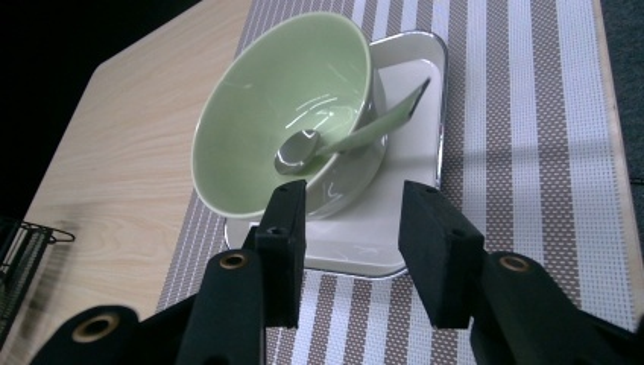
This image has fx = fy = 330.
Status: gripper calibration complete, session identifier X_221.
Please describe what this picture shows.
The picture shows a tilted light green bowl holding a spoon, placed on a white tray over a striped mat on a wooden table, with black gripper jaws in the foreground.
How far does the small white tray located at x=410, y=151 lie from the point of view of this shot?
Roughly 0.193m
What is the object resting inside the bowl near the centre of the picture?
The object resting inside the bowl is a spoon.
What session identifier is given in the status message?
The session identifier given is X_221.
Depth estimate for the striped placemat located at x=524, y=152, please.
Roughly 0.160m
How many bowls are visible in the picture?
There is one bowl visible in the picture.
